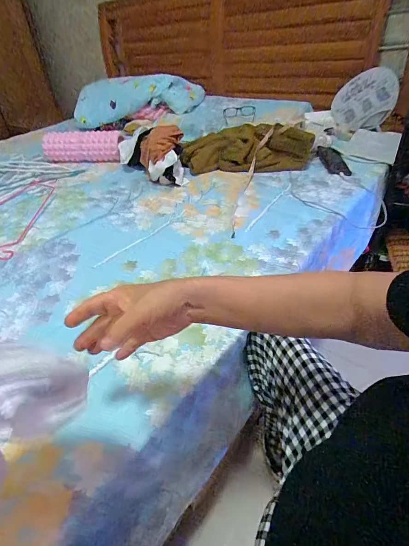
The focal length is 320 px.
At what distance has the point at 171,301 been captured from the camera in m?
0.328

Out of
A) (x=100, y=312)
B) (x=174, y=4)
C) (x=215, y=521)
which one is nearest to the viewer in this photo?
(x=100, y=312)

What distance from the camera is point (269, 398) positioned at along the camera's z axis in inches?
23.86

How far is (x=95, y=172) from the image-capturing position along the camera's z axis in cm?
118.9

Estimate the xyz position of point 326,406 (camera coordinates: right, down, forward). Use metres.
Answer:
(0.197, 0.215, 0.512)

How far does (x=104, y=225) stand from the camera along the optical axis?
0.892 m

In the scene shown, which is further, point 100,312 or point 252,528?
point 252,528

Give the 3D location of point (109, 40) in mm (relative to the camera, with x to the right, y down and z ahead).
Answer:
(-511, -1255, 1717)

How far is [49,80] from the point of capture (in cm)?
202.2

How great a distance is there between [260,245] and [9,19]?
2012 mm

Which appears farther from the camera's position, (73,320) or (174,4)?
(174,4)

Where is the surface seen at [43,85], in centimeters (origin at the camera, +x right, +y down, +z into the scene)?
(-102.9, -119.7, 203.3)

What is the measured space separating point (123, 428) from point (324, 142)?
1.086 metres

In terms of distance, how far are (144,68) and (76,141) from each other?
1.248m

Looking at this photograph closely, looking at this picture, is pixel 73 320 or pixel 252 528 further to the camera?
pixel 252 528

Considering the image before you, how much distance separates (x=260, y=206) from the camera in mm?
903

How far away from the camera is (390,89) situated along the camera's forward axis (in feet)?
3.825

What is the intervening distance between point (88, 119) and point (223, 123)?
2.290ft

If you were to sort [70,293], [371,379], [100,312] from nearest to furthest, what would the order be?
[100,312]
[371,379]
[70,293]

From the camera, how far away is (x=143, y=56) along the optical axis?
6.487 ft

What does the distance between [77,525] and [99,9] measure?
211.8 centimetres

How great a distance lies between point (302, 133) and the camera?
107.4 centimetres

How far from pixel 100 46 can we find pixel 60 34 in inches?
9.24
